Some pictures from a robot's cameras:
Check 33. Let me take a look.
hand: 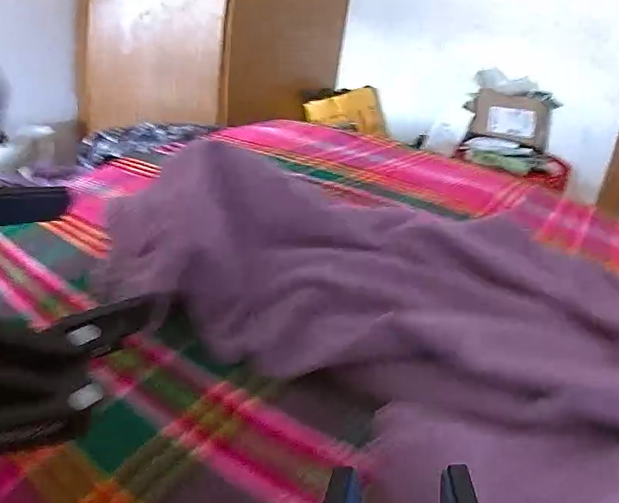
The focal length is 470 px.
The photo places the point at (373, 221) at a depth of 28.5 centimetres.
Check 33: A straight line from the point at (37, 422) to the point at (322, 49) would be 156.1 centimetres long.
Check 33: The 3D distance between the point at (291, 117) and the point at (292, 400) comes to 138.6 centimetres.
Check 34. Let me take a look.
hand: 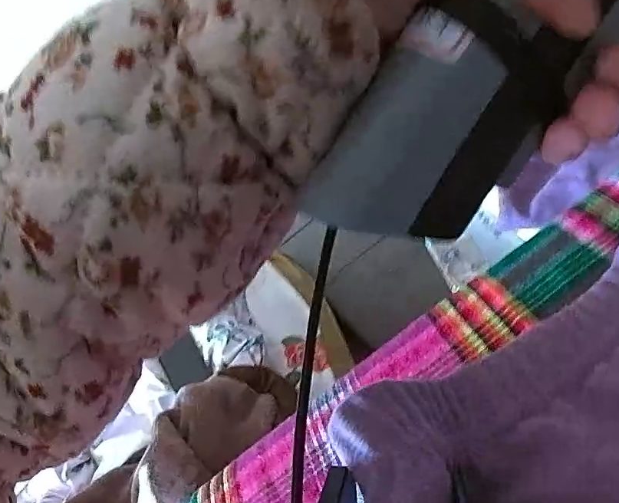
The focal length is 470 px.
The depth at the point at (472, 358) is 15.1 centimetres.
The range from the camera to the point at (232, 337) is 79.9 centimetres.
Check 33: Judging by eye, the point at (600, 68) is 110.0 centimetres from the camera.
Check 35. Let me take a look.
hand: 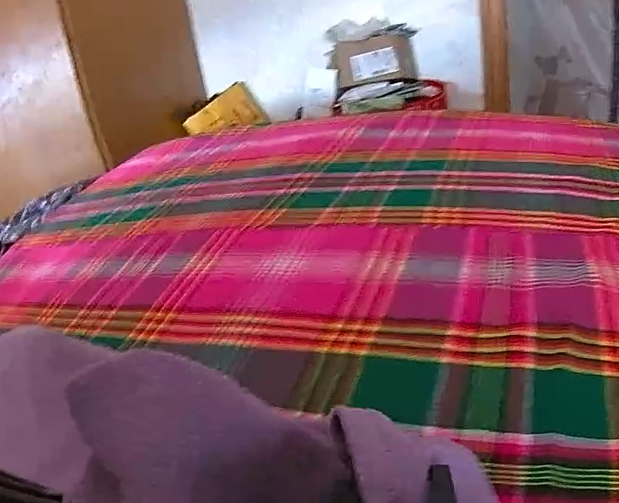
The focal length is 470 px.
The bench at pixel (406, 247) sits 30.9 centimetres from the camera.
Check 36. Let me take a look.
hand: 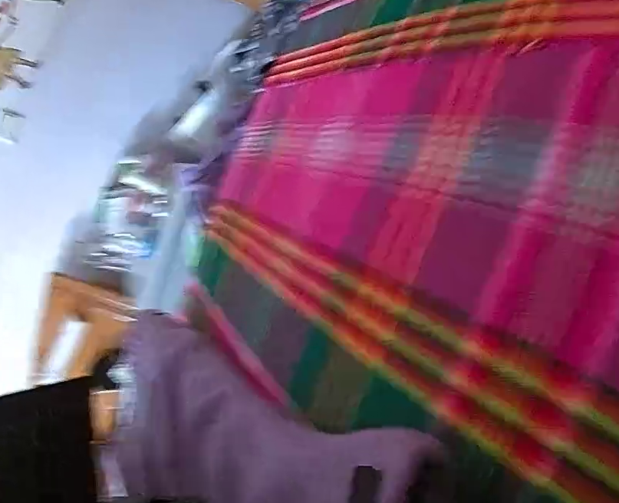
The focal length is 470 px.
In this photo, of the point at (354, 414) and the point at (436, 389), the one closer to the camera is the point at (436, 389).
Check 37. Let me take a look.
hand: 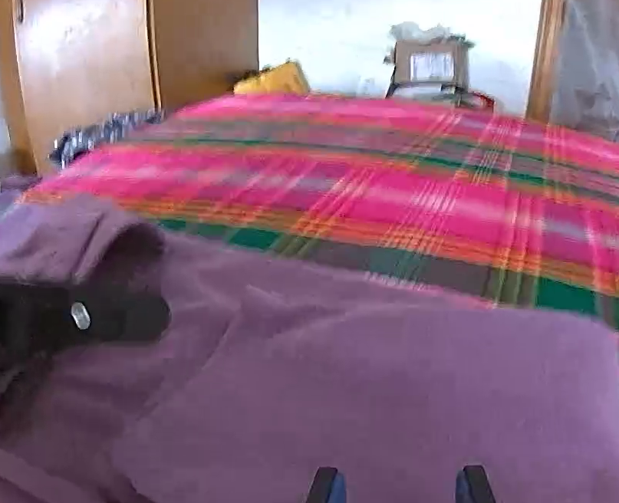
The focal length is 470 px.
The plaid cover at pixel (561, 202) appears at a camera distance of 36.0 centimetres.
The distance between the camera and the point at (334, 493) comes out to 9.7 centimetres.
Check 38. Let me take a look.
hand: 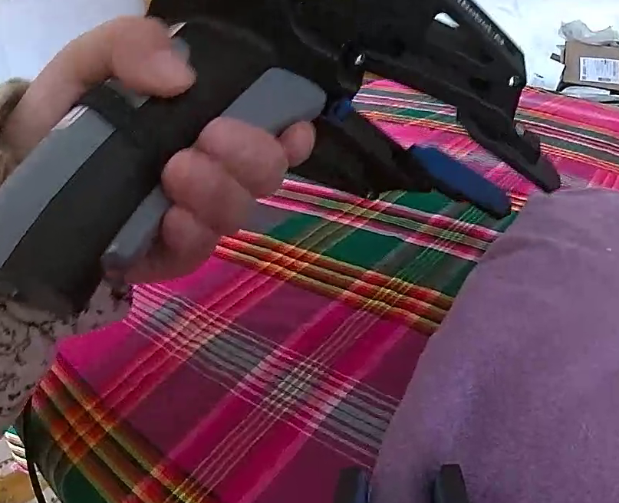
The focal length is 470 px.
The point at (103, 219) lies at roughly 11.0 centimetres from the camera.
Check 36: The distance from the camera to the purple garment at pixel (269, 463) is 16.3 centimetres.
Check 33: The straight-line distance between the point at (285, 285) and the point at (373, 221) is 7.2 centimetres.
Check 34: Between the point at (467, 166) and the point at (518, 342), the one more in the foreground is the point at (467, 166).
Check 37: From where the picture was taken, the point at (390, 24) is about 142.3 centimetres away.
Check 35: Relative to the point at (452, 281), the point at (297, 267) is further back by 5.3 centimetres.
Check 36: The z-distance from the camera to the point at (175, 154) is 141.5 centimetres.
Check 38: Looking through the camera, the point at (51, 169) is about 10.5 centimetres away.
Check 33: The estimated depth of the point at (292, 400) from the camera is 21.4 centimetres.
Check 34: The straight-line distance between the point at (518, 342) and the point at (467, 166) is 5.6 centimetres.
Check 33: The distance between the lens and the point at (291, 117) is 150.2 centimetres.
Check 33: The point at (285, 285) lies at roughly 24.8 centimetres from the camera.
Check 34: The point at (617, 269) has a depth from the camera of 12.6 centimetres.
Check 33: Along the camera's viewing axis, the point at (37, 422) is 11.9 centimetres out.
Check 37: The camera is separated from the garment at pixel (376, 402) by 15.2 centimetres.
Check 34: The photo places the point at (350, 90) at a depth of 9.4 centimetres.
